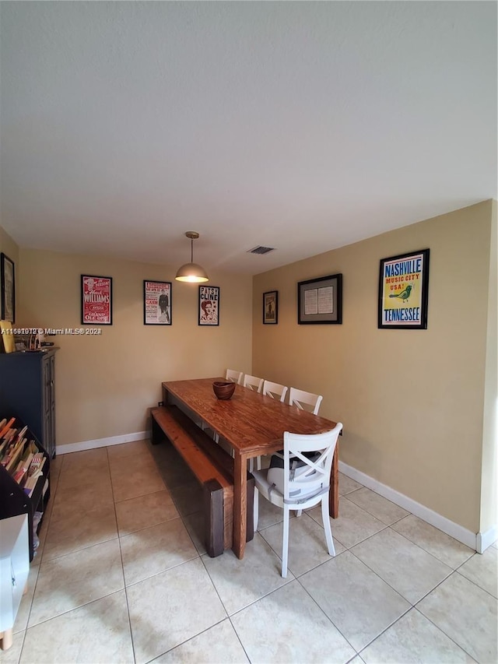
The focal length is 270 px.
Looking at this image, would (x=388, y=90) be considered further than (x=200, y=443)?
No

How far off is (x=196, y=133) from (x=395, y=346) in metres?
2.17

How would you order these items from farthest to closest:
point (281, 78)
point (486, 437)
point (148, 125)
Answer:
point (486, 437) → point (148, 125) → point (281, 78)

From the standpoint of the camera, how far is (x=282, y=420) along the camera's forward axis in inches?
86.8

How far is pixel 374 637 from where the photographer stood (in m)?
1.33

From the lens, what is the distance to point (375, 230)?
2.45m

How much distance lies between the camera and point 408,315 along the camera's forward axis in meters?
2.28

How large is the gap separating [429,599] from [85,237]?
3.76m

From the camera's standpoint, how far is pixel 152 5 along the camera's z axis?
2.45 feet

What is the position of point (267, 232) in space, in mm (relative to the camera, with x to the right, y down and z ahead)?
(171, -932, 2543)

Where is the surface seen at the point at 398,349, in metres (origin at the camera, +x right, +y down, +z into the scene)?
(1.29, 0.15, 2.36)

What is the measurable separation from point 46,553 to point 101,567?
0.42 meters

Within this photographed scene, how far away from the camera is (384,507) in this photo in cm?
231

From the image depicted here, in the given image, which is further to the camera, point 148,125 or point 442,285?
point 442,285

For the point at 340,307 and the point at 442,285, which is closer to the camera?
the point at 442,285

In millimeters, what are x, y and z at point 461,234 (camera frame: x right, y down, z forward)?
(1535, -701, 1959)

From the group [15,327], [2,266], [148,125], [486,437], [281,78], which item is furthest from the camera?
[15,327]

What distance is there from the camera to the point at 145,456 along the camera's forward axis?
3.18 meters

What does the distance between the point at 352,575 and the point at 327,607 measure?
11.3 inches

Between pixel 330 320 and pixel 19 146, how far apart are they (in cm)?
275

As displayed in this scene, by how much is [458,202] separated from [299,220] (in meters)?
1.10

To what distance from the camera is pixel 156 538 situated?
1.93 m

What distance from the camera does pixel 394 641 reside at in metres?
1.31
